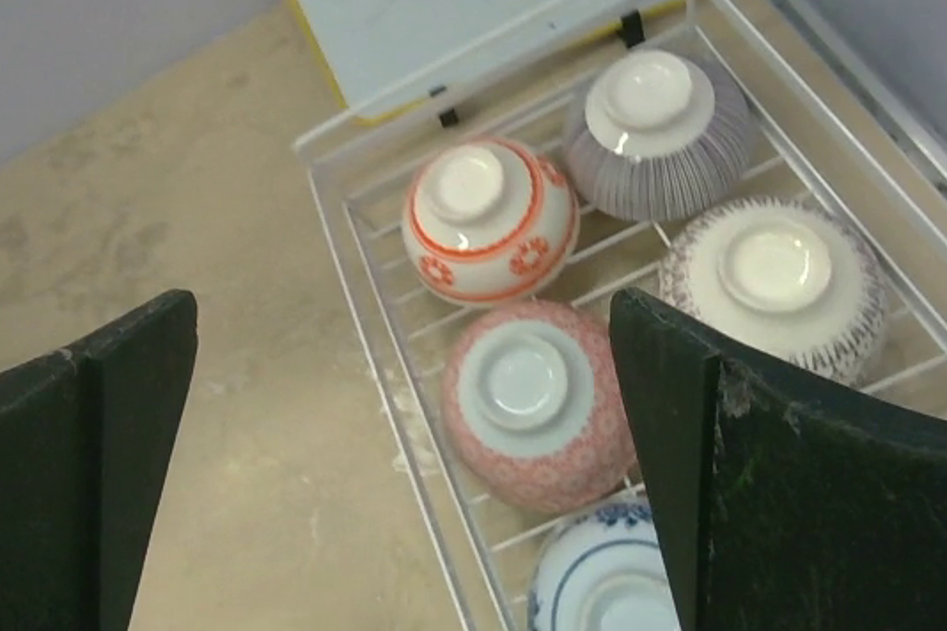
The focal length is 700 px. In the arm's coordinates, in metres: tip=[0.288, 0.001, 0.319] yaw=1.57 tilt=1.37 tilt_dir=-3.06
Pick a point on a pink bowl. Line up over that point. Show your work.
Pink bowl: at (534, 420)
Going straight down, the gripper lands at: (575, 455)
Offset right in the picture ≈ -0.015 m
Offset up in the picture ≈ 0.015 m
Picture right, in the arm's axes = (cos(yaw), sin(yaw)) = (cos(1.57), sin(1.57)) = (0.001, 1.000)
Picture up, in the arm's axes = (-sin(yaw), cos(yaw)) = (-1.000, 0.001)
Move = offset right × picture right + offset up × picture up = -0.015 × (0.001, 1.000) + 0.015 × (-1.000, 0.001) = (-0.015, -0.015) m
Goal = tip + move = (0.288, 0.001) + (-0.015, -0.015) = (0.273, -0.014) m
Distance to move = √((-0.015)² + (-0.015)²) = 0.021 m
Lined up before moving (within 0.02 m)? 0.021 ≥ 0.02, so no
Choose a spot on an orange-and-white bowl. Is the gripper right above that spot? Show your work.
Orange-and-white bowl: at (492, 220)
Going straight down, the gripper lands at: (575, 455)
Offset right in the picture ≈ -0.031 m
Offset up in the picture ≈ 0.128 m
Picture right, in the arm's axes = (cos(yaw), sin(yaw)) = (cos(1.57), sin(1.57)) = (0.001, 1.000)
Picture up, in the arm's axes = (-sin(yaw), cos(yaw)) = (-1.000, 0.001)
Move = offset right × picture right + offset up × picture up = -0.031 × (0.001, 1.000) + 0.128 × (-1.000, 0.001) = (-0.128, -0.031) m
Goal = tip + move = (0.288, 0.001) + (-0.128, -0.031) = (0.160, -0.030) m
Distance to move = √((-0.128)² + (-0.031)²) = 0.132 m
Lined up (within 0.02 m)? 0.132 ≥ 0.02, so no
